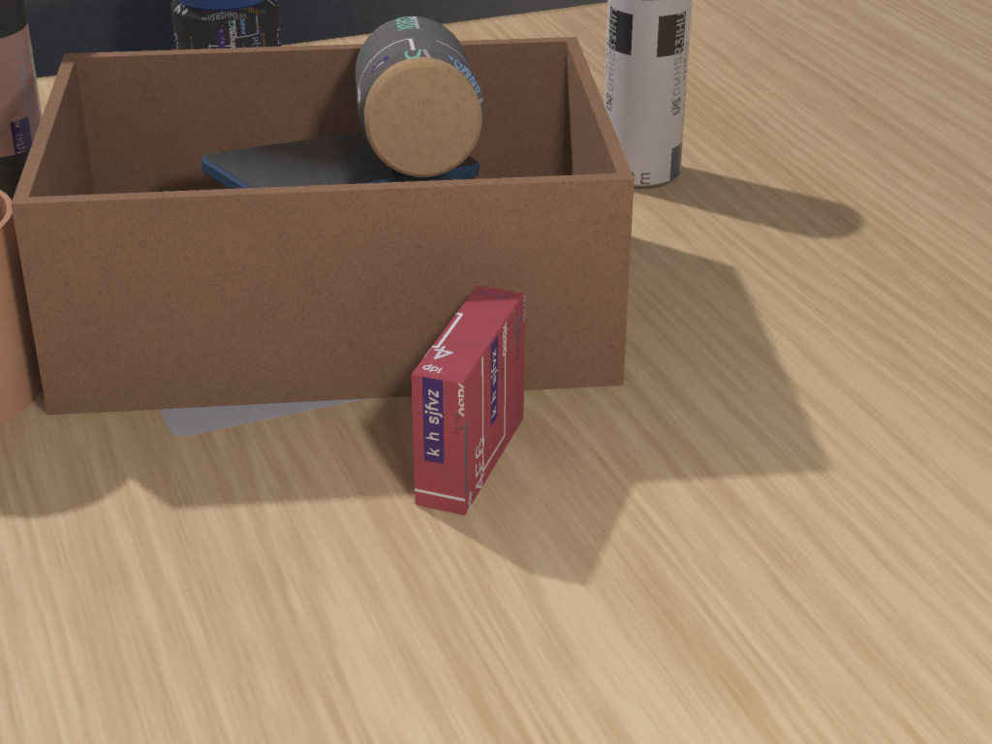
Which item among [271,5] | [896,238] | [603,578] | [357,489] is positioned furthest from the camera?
[271,5]

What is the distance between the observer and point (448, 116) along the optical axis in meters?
0.829

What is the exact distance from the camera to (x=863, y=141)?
3.702ft

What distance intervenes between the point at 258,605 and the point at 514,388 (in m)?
0.177

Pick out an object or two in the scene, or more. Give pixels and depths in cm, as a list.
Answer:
- jar (418,97): 82.3 cm

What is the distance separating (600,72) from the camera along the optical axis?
4.067 feet

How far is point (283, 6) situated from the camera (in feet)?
4.681

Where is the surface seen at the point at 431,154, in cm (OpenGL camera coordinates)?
(-3.3, 11.3, -83.6)

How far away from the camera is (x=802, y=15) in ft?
4.432

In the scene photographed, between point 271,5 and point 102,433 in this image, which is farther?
point 271,5

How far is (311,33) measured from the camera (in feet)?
4.754

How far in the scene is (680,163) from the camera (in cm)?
106.8

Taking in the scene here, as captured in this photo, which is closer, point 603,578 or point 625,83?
point 603,578

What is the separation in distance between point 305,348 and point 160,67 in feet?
0.733

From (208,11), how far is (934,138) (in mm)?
511

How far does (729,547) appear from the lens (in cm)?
73.9

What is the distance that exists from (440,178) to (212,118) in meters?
0.160

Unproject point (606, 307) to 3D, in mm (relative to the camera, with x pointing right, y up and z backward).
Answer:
(57, 33, -830)
